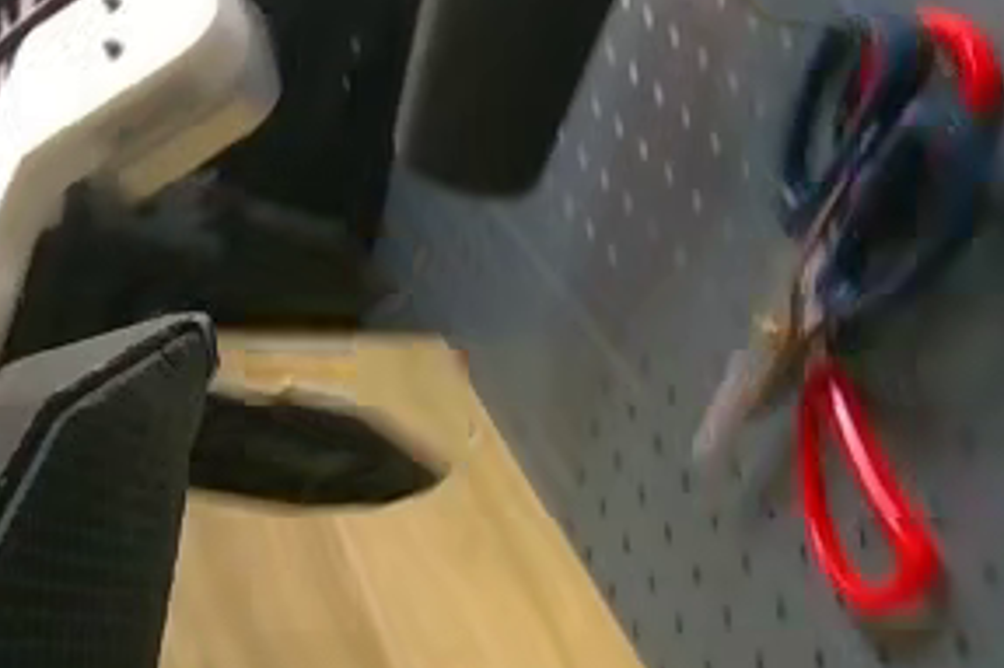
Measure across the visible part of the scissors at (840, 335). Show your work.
Physical size ≈ 16.1 cm
Opposite edges: (812, 550), (882, 20)
Size in the image = √((882 - 812)² + (550 - 20)²) = 535 px
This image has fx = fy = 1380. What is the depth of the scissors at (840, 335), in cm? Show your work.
Distance from the camera = focal length · physical size / size in the image = 1380 · 16.1 / 535 = 41.5 cm
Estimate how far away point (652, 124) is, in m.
0.536
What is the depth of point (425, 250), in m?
0.761
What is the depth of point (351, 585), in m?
0.542
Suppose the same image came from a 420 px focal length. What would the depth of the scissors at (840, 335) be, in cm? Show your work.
Distance from the camera = focal length · physical size / size in the image = 420 · 16.1 / 535 = 12.6 cm
